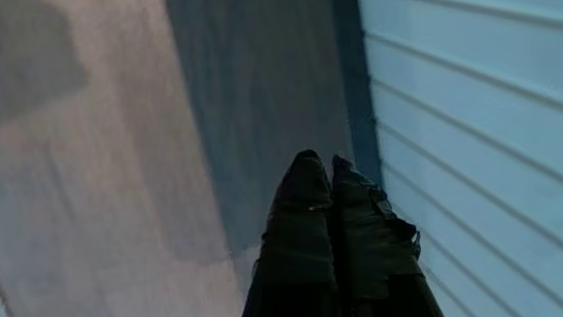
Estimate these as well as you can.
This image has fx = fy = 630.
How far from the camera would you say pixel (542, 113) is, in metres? roughly 0.178 metres
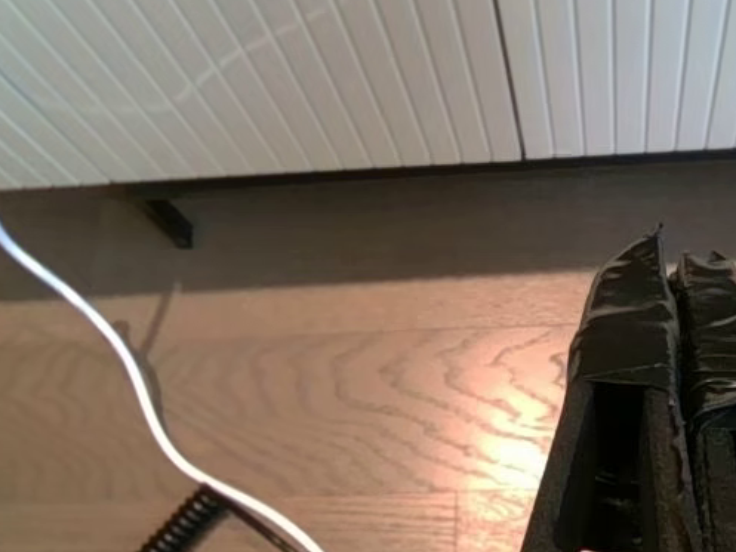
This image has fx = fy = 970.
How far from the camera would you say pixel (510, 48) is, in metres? roughly 0.580 metres
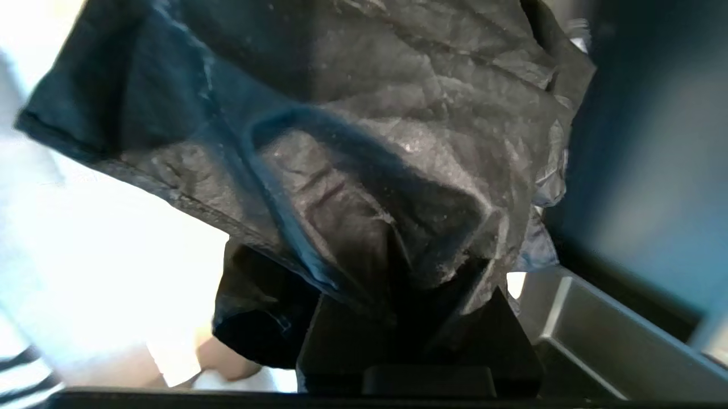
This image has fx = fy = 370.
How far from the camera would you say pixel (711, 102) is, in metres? roughly 0.374 metres
